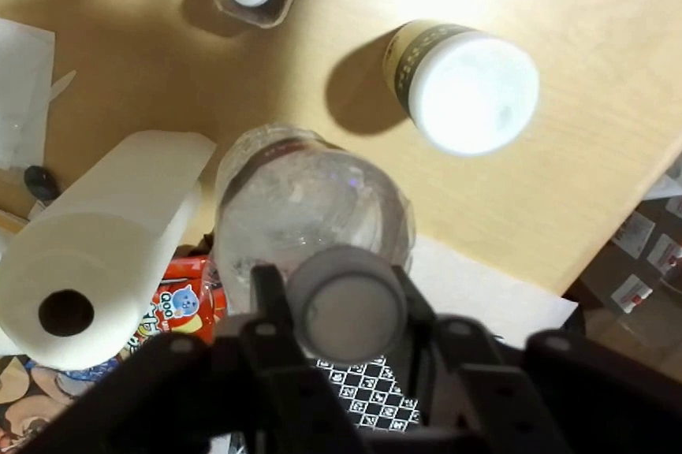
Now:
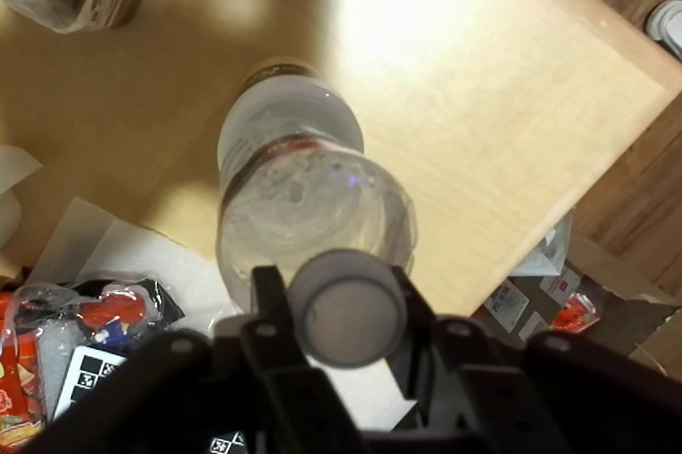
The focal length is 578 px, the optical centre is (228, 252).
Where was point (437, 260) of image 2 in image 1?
[580, 183]
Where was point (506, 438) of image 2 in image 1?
on the gripper
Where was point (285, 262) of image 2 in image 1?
moved
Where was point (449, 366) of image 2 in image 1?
on the gripper
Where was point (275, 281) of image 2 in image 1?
on the gripper
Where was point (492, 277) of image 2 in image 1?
[634, 192]
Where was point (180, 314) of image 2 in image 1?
hidden
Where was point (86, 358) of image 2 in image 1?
hidden
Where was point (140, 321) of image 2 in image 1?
hidden
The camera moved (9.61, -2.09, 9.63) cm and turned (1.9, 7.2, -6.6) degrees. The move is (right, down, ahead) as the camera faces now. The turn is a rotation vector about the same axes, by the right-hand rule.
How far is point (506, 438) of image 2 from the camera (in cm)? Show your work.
Same point in image 1: it moves with the camera, so can't triangulate
Estimated depth ≈ 8.8 cm
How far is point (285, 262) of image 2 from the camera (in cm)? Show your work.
Same point in image 1: it moved, so can't triangulate
Estimated depth ≈ 19.4 cm
